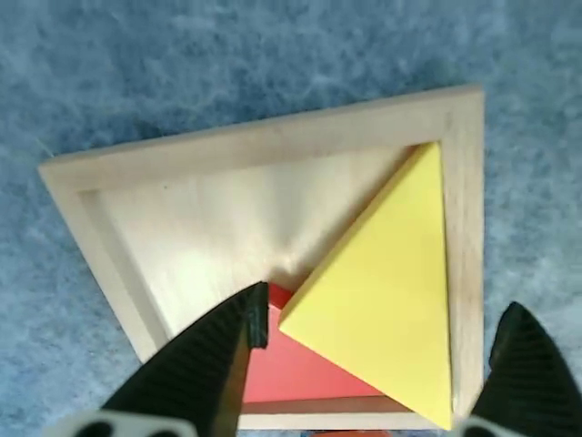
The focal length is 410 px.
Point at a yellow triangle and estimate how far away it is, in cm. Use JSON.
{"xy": [391, 274], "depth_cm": 11.7}
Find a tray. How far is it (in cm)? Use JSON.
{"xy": [255, 137], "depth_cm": 10.6}
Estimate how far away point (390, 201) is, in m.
0.11
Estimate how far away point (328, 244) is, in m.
0.12
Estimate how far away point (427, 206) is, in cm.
10.7
